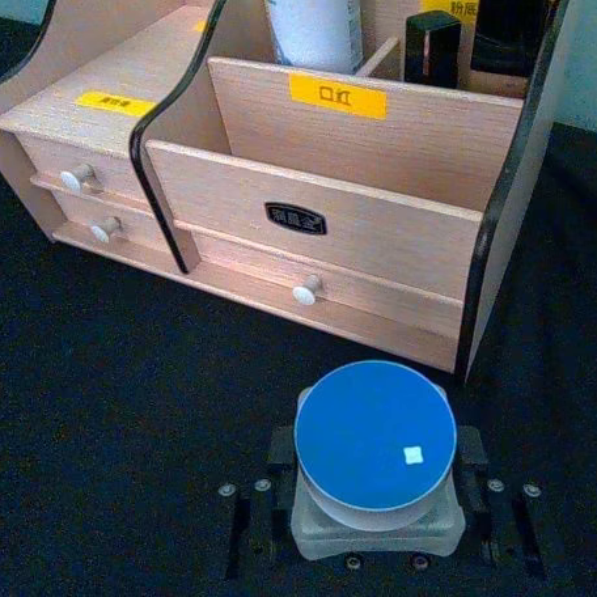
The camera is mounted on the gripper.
Q1. Looking at the picture, what's the actual width of the blue lid at pixel 390,460?
A1. Approximately 1.6 in.

Q2. How far does the camera sit from the bottle at pixel 312,1?
A2. Somewhere near 9.0 in.

Q3. What's the camera's distance to the blue lid at pixel 390,460?
A3. The camera is 5.1 in from the blue lid at pixel 390,460.

